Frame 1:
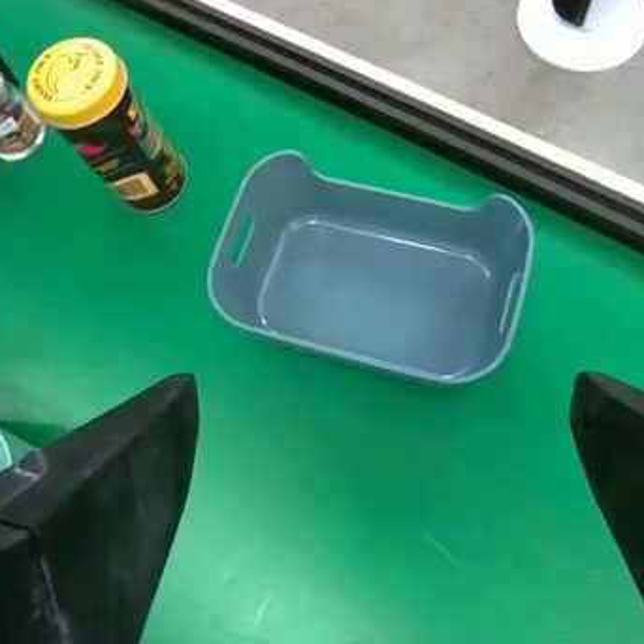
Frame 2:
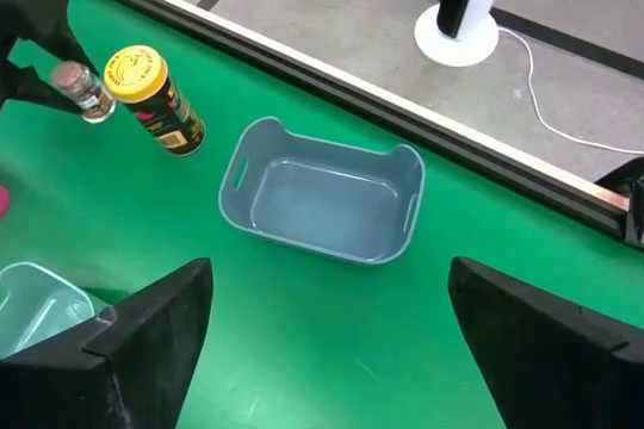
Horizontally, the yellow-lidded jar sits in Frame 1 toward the left.
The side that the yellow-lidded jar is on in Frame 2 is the left.
